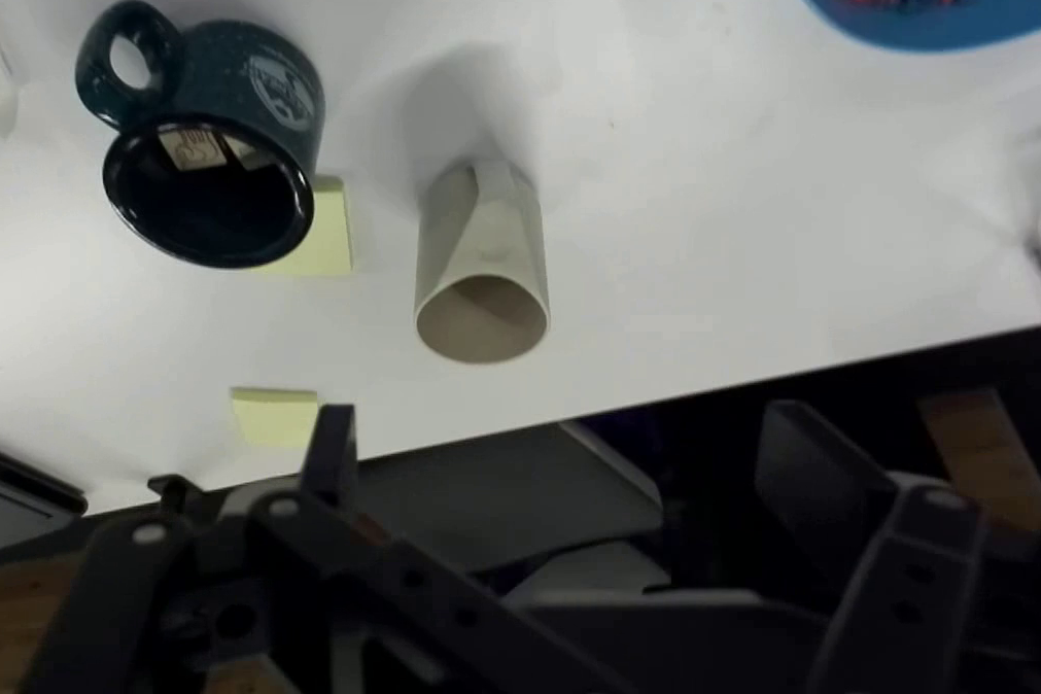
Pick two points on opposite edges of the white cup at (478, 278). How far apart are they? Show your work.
Physical span ≈ 12.6 cm
Opposite edges: (467, 158), (486, 363)
Span in pixels = √((486 − 467)² + (363 − 158)²) = 206 px
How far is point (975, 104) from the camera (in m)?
0.43
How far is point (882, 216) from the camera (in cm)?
49.6
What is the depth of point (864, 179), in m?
0.47
